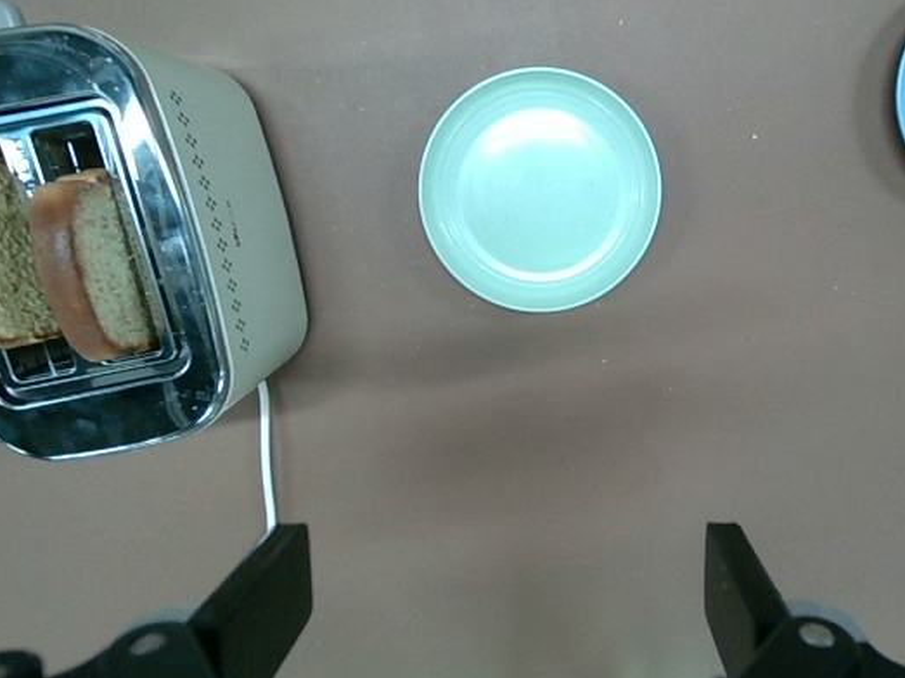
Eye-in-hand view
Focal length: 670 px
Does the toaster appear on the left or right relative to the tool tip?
left
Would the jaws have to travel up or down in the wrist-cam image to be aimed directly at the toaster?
up
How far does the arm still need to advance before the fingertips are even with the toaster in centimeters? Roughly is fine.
22
